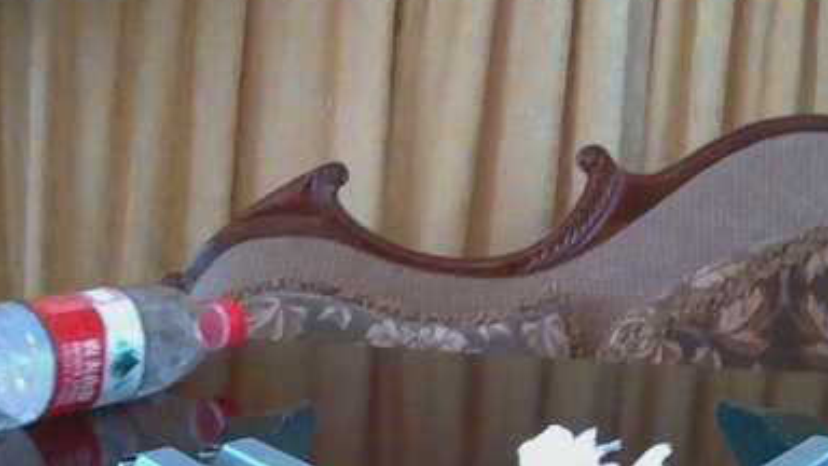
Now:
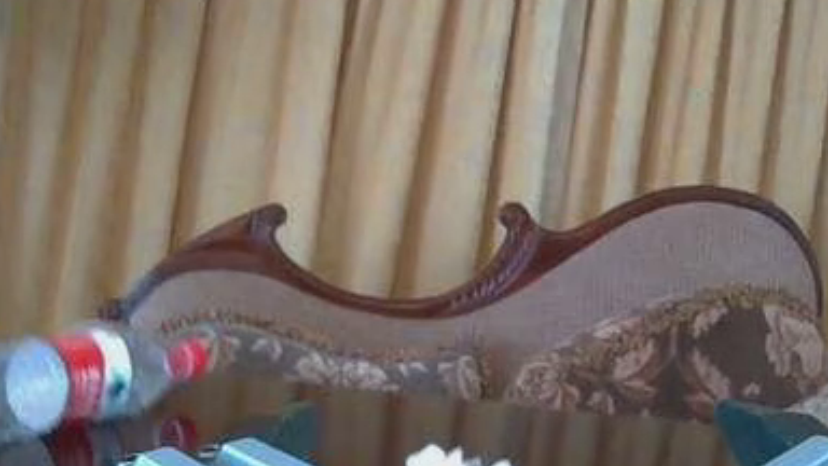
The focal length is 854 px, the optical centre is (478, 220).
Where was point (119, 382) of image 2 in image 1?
[128, 359]
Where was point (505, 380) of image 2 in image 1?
[597, 339]
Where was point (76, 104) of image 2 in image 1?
[125, 74]
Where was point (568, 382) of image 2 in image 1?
[668, 338]
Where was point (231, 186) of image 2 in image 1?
[290, 149]
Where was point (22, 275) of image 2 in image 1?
[84, 255]
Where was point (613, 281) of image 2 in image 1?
[709, 225]
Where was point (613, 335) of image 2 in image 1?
[715, 284]
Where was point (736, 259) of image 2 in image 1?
out of view
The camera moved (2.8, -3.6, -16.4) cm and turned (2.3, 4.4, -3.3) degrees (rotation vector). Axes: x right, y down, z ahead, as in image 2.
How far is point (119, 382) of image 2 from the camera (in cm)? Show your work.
In image 1: (128, 359)
Lens distortion: small
Without the rotation = (128, 359) rotated by (-2.3, -4.4, 3.3) degrees = (37, 377)
Shift in x = 37 - 119 = -82 px
Pixels from centre = 37 - 478 = -441 px
Depth = (focal length · move right - pixels from centre · move ahead) / shift = (854 · 2.8 - (-441) · (-16.4)) / (-82) = (2391.2 - 7232.4) / (-82) = -4841.2 / (-82) = 59.0 cm
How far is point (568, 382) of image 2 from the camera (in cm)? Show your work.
In image 1: (668, 338)
Lens distortion: small
Without the rotation = (668, 338) rotated by (-2.3, -4.4, 3.3) degrees = (593, 380)
Shift in x = 593 - 568 = 25 px
Pixels from centre = 593 - 478 = 115 px
Depth = (focal length · move right - pixels from centre · move ahead) / shift = (854 · 2.8 - 115 · (-16.4)) / 25 = (2391.2 - (-1886)) / 25 = 4277.2 / 25 = 171.1 cm
